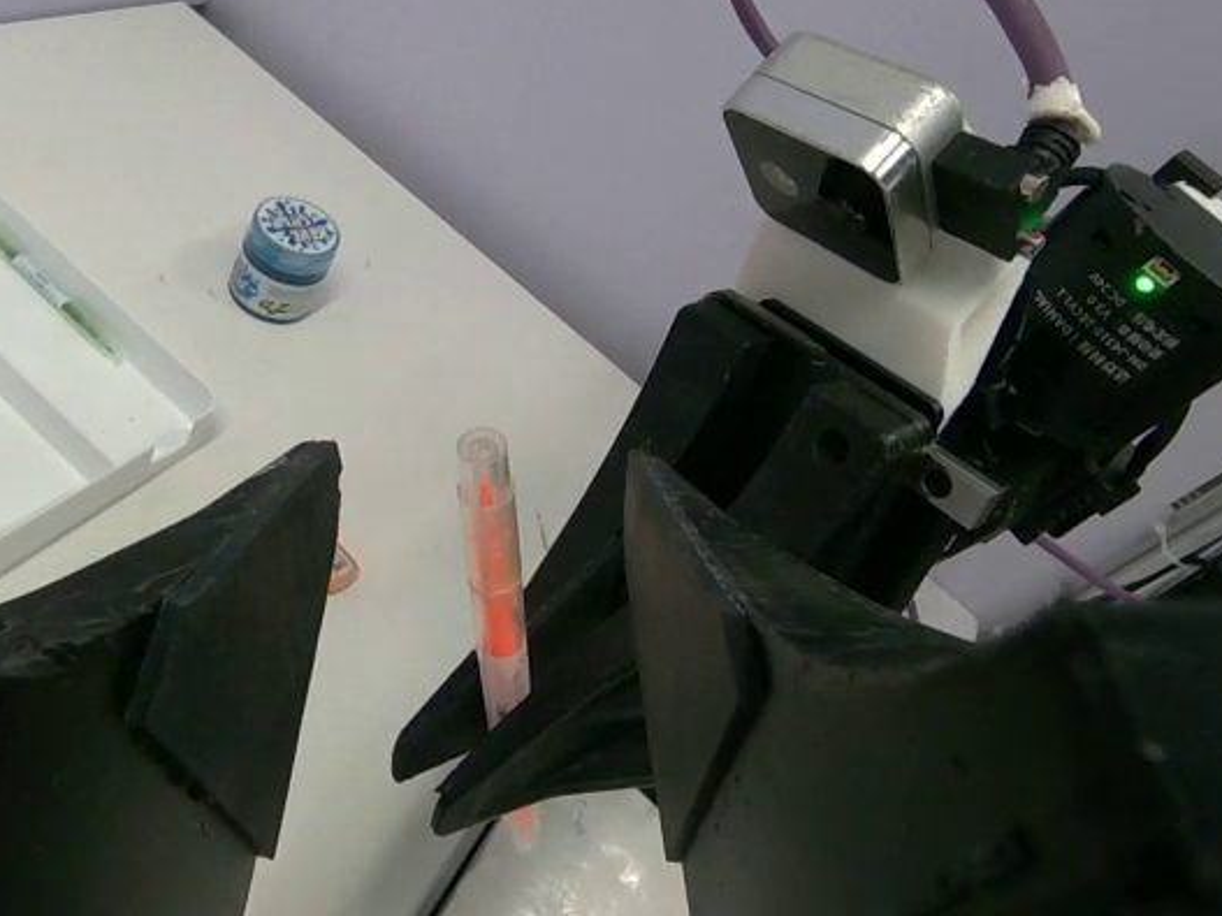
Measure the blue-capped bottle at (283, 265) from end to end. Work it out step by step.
True span ≈ 9.0 cm
Edges: (265, 319), (304, 203)
Span in the image = √((304 - 265)² + (319 - 203)²) = 122 px
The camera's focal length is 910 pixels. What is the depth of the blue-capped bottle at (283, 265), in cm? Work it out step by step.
Depth = focal length · true span / span in the image = 910 · 9.0 / 122 = 67.1 cm
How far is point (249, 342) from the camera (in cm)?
65.1
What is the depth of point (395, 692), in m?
0.524
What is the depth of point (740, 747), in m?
0.073
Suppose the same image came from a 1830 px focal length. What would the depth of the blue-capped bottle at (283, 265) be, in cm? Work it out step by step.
Depth = focal length · true span / span in the image = 1830 · 9.0 / 122 = 135.0 cm
